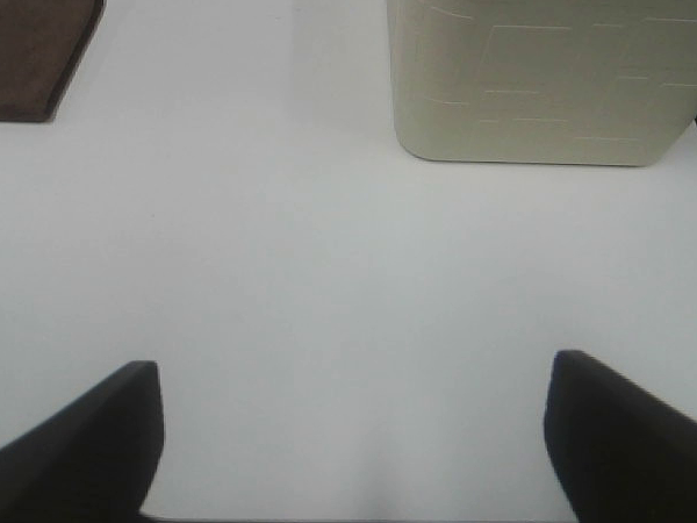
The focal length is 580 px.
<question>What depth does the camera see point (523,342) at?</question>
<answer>14.4 in from the camera.</answer>
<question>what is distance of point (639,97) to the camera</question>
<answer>Approximately 14.5 in.</answer>
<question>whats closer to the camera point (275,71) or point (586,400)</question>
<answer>Point (586,400) is the nearer one.</answer>
